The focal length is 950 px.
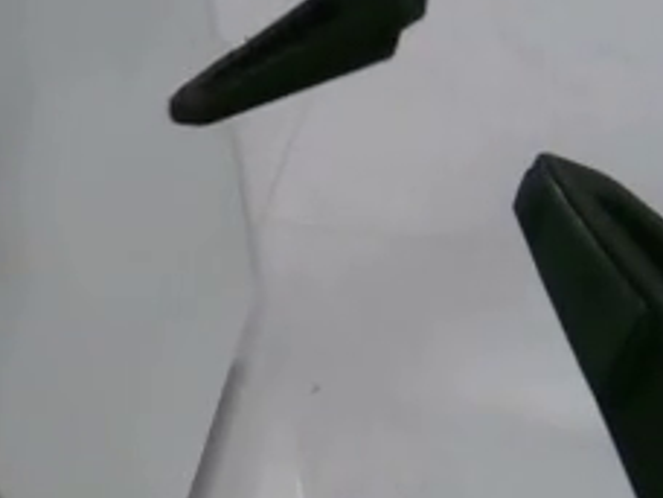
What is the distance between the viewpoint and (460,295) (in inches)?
41.82

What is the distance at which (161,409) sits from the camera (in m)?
0.677

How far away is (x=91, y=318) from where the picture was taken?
1.817 ft

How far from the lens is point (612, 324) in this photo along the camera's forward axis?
118mm

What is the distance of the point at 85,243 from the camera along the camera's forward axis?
0.538m

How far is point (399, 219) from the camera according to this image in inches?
44.53

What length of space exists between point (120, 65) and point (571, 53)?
82.6cm

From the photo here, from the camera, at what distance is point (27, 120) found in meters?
0.463

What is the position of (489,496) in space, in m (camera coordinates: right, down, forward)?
(0.135, 0.223, 0.907)

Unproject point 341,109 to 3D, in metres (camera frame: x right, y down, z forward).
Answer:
(0.007, -0.180, 1.261)

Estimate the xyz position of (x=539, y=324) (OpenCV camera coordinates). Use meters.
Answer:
(0.201, 0.077, 1.036)

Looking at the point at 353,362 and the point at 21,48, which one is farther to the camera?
the point at 353,362

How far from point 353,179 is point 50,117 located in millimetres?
714

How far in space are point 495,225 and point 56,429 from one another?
69.3cm

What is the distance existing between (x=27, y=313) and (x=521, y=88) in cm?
88.8

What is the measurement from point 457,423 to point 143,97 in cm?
50.2

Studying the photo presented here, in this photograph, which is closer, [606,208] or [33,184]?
[606,208]

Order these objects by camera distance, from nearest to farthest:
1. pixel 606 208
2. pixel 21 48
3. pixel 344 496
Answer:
pixel 606 208 < pixel 21 48 < pixel 344 496

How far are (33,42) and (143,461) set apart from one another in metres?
0.320

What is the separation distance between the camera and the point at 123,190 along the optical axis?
0.586 m

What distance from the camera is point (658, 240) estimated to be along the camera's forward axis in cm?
12.0

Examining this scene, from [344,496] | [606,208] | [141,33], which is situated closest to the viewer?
[606,208]

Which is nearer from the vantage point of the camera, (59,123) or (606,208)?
(606,208)
